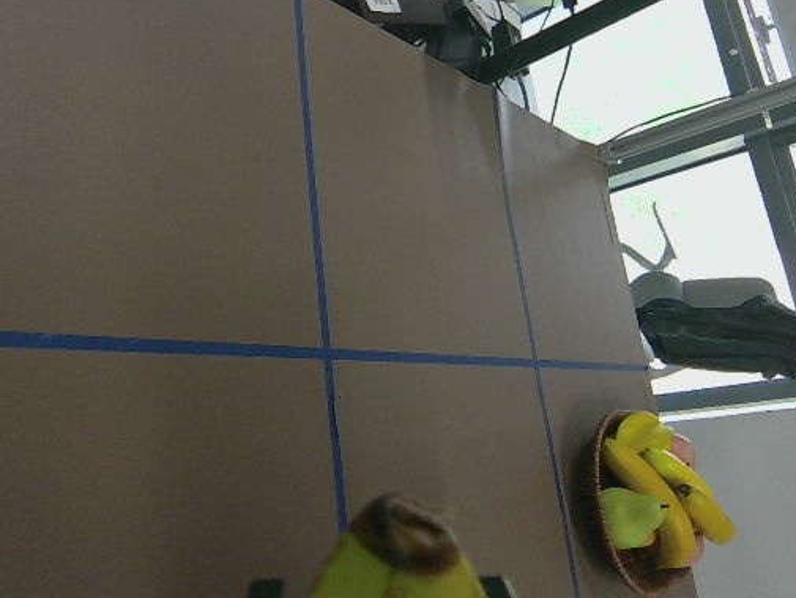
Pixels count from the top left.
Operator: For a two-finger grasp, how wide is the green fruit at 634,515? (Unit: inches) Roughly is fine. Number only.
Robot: 3
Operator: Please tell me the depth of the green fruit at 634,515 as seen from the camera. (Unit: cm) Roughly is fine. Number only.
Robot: 89
